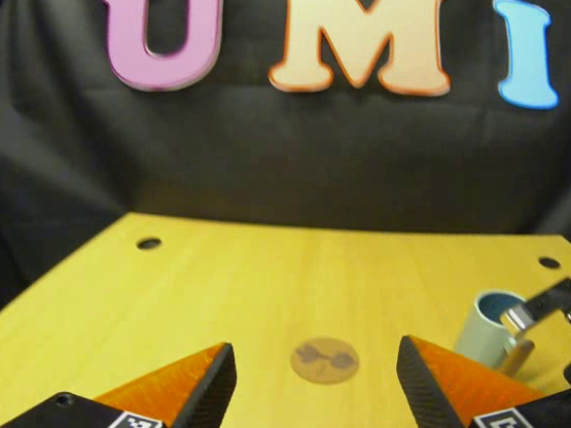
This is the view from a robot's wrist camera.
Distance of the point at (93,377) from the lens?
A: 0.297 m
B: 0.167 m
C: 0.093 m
A: 0.297 m
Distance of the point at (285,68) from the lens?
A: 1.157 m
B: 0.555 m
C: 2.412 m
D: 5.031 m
B: 0.555 m
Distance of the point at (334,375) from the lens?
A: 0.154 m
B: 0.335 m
B: 0.335 m
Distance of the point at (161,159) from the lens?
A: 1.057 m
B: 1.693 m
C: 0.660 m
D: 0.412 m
C: 0.660 m
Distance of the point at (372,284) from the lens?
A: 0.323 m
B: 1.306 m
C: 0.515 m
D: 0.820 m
C: 0.515 m
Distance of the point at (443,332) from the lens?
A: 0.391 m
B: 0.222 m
A: 0.391 m
